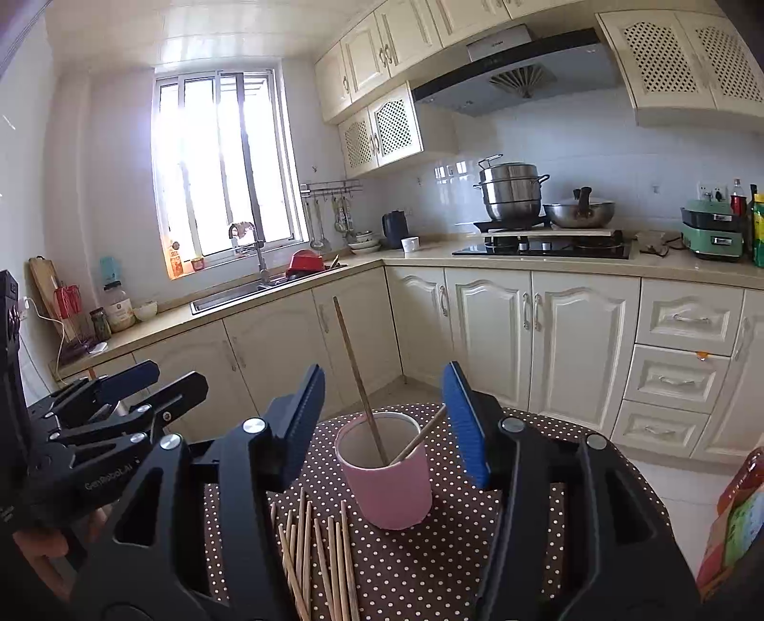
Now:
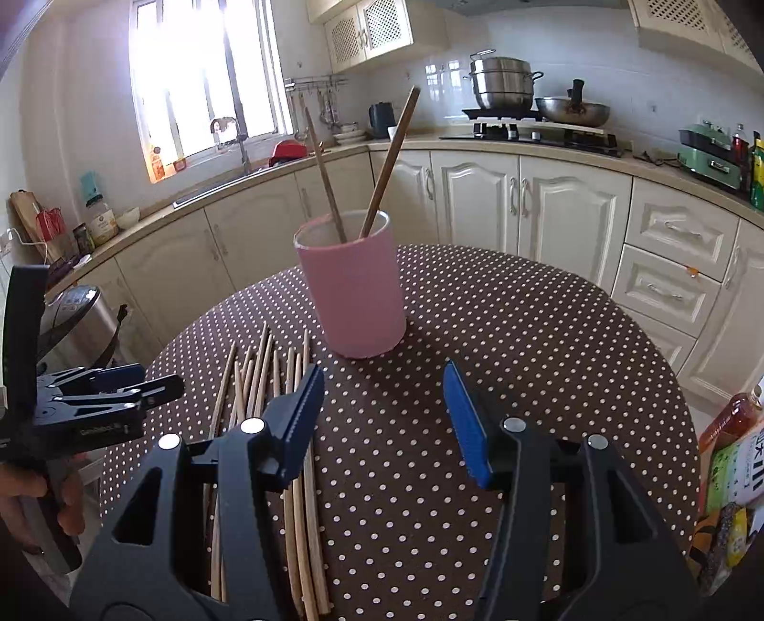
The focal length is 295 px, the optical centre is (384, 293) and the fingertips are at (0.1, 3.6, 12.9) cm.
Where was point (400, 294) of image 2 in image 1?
[426, 468]
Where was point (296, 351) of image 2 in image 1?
[334, 520]
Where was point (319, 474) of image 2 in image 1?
[364, 620]
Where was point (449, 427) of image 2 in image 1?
[467, 586]
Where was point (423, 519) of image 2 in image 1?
out of view
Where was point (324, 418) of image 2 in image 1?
[365, 580]
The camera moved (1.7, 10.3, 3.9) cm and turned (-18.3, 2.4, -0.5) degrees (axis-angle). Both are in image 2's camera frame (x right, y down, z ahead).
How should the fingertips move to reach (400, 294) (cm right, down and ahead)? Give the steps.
Match in image 1: (426, 468)
Lens distortion: too large to triangulate
Depth ≈ 25.8 cm
Right of the camera = (x − centre x) × depth / focal length = (400 − 384) × 25.8 / 295 = 1.4 cm
Down from the camera = (y − centre y) × depth / focal length = (294 − 293) × 25.8 / 295 = 0.1 cm
Offset = (right, down, depth) − fingertips = (1.4, 0.1, 25.8) − (0.1, 3.6, 12.9) = (1.3, -3.5, 12.9) cm
Is that point where the fingertips would close? no
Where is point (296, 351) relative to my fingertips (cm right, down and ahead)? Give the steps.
Match in image 1: (334, 520)
Lens distortion: too large to triangulate
Depth ≈ 27.9 cm
Right of the camera ≈ -8.7 cm
Down from the camera ≈ 5.7 cm
Offset = (right, down, depth) − fingertips = (-8.7, 5.7, 27.9) − (0.1, 3.6, 12.9) = (-8.8, 2.1, 15.0) cm
Is that point where the fingertips would close? no
